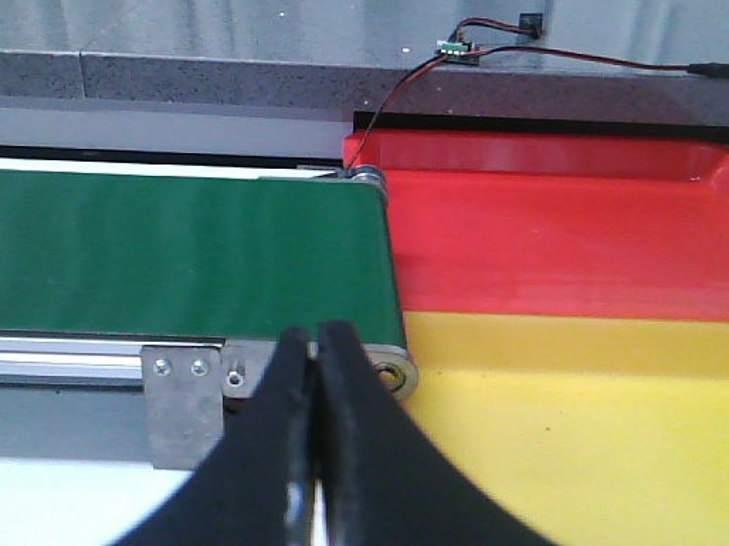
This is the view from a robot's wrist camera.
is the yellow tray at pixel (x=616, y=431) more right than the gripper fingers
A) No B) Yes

B) Yes

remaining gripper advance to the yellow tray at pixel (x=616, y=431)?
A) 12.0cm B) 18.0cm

B) 18.0cm

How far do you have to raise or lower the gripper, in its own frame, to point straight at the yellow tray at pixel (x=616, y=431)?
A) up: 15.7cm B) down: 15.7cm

B) down: 15.7cm

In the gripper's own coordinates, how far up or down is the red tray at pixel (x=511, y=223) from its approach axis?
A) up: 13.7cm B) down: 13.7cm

B) down: 13.7cm

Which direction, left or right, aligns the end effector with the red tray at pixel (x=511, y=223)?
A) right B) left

A) right

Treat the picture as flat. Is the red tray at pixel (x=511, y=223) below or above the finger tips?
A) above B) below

A) above

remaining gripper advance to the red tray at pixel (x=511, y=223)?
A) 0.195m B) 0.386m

B) 0.386m

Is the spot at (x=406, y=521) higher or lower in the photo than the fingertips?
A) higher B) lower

B) lower

